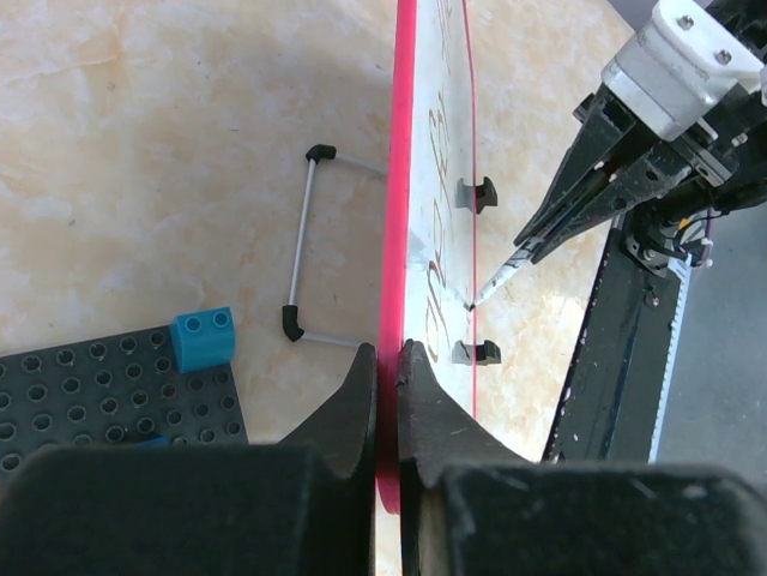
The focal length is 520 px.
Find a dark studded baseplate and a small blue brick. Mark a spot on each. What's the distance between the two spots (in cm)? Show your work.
Dark studded baseplate: at (98, 390), depth: about 29.2 cm
Small blue brick: at (201, 330), depth: about 29.8 cm
Difference in the image plane: about 6.6 cm
Depth difference = 29.8 - 29.2 = 0.6 cm
Total distance = sqrt(difference in the image plane^2 + depth difference^2) = sqrt(6.6^2 + 0.6^2) = 6.6 cm
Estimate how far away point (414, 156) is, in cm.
15.9
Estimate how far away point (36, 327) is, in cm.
29.3
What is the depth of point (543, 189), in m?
0.536
